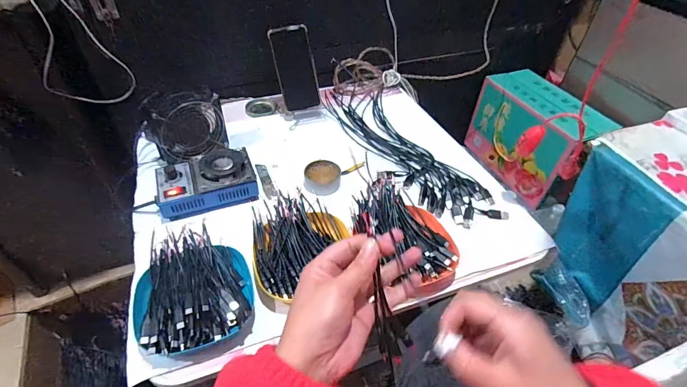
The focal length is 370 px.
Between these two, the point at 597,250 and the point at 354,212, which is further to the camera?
the point at 597,250

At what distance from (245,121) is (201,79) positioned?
0.434ft

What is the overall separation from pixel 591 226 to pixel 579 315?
19.0cm

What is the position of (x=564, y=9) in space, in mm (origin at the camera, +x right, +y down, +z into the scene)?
(573, -477, 965)

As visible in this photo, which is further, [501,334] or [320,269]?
[320,269]

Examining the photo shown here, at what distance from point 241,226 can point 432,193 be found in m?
0.317

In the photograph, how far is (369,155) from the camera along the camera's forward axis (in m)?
0.712

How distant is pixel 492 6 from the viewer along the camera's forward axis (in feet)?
2.937

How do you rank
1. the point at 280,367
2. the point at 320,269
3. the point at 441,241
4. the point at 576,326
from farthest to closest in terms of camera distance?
the point at 576,326 > the point at 441,241 > the point at 320,269 > the point at 280,367

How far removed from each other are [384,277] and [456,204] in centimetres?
30.2

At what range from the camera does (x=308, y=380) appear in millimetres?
264

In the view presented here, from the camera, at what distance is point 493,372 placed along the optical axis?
27.5cm

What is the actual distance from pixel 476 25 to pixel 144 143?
0.807 metres

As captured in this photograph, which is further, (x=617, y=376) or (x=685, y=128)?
(x=685, y=128)

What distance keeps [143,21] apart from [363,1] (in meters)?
0.441

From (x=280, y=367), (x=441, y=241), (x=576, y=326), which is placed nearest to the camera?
(x=280, y=367)

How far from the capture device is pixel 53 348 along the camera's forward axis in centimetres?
74.8

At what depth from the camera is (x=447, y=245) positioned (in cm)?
52.9

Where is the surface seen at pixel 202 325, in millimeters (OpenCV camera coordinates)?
(-160, 150, 424)

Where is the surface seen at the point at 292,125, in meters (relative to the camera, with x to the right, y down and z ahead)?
(-0.106, -0.142, 0.774)

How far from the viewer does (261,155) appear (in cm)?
68.9

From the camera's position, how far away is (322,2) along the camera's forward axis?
793 mm

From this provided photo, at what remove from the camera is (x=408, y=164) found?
68.1 cm
